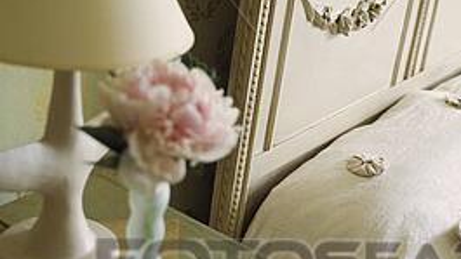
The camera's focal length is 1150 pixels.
The physical width of the pink peony flower at x=171, y=117 comes out to 0.4 ft.
The estimated depth of the pink peony flower at x=171, y=117 from the camera is 4.1 ft.
